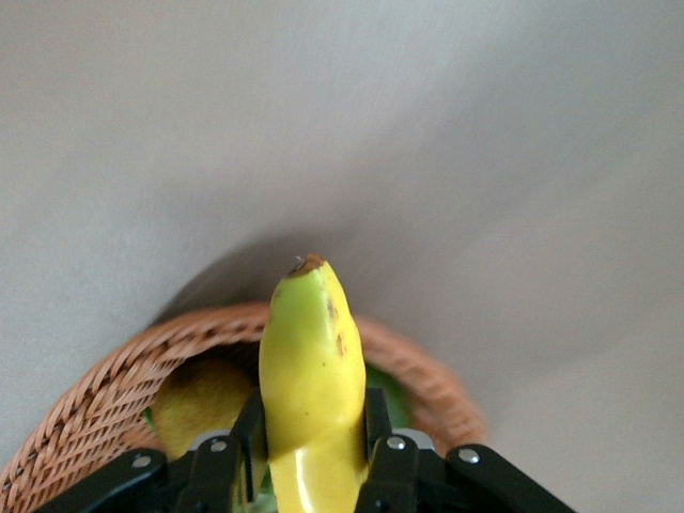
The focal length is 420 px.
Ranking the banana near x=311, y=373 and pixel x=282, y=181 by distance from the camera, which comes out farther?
pixel x=282, y=181
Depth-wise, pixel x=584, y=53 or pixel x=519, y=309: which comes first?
pixel x=584, y=53
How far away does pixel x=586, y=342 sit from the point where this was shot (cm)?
28.3
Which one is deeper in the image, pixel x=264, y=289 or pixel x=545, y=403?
pixel x=545, y=403
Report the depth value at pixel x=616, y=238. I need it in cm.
26.1
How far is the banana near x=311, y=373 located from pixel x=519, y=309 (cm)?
18.7
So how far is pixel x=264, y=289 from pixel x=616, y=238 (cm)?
22.5
